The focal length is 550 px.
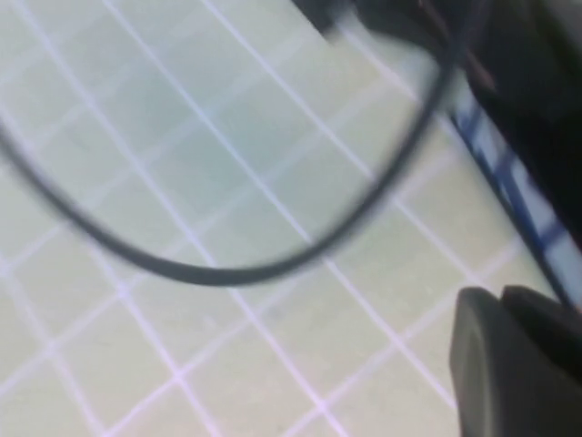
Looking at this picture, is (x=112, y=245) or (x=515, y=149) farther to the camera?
(x=112, y=245)

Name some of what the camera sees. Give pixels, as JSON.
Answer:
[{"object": "blue strip", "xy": [509, 182]}]

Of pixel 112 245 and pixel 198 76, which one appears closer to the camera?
pixel 112 245

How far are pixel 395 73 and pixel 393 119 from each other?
0.024 metres

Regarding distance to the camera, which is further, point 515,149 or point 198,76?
point 198,76

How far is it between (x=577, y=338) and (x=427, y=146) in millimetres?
170

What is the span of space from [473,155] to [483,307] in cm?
16.0

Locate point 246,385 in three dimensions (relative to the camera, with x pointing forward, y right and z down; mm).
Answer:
(232, -18, 65)

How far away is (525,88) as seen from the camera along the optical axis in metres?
0.198

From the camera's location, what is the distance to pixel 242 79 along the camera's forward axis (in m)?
0.284

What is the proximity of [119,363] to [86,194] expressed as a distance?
0.086 m

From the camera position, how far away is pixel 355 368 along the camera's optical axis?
0.225m

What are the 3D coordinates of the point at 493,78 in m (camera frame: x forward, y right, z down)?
(0.201, 0.074, -0.055)

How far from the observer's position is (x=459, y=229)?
233 millimetres

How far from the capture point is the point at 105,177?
27.6cm

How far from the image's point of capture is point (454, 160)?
0.798ft

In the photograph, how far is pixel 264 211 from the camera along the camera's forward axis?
0.252m

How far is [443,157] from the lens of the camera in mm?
244
